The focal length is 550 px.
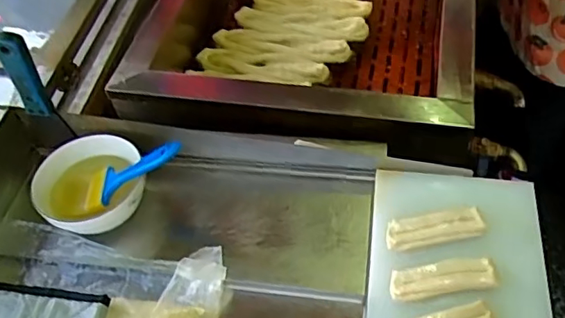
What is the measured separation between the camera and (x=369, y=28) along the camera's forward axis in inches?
42.70

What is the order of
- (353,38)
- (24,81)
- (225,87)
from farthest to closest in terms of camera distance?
(353,38) → (225,87) → (24,81)

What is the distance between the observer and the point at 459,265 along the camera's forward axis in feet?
1.907

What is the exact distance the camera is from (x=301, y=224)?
65.4 cm

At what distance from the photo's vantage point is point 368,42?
3.508ft

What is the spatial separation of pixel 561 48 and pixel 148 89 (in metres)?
0.900

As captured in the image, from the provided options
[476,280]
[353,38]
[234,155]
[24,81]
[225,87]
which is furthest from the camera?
[353,38]

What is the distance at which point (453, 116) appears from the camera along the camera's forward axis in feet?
2.519

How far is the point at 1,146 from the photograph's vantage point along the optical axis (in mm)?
745

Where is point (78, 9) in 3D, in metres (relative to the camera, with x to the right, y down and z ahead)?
(-0.377, -0.276, 1.019)

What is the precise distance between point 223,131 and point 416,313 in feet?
1.319

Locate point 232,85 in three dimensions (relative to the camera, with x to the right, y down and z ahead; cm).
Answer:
(-7.5, -11.0, 83.2)

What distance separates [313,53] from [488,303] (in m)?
0.604

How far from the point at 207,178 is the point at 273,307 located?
8.35 inches

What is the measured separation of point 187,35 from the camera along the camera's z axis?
3.546ft

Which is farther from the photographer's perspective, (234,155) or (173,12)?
(173,12)

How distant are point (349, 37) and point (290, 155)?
17.29 inches

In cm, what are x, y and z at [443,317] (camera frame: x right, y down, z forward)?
(15.9, 15.6, 54.5)

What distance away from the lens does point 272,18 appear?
1102 mm

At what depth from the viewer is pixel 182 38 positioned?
1.075m

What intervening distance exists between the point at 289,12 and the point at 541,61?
585 mm

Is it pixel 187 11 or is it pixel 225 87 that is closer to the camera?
pixel 225 87

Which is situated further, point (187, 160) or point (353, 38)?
point (353, 38)
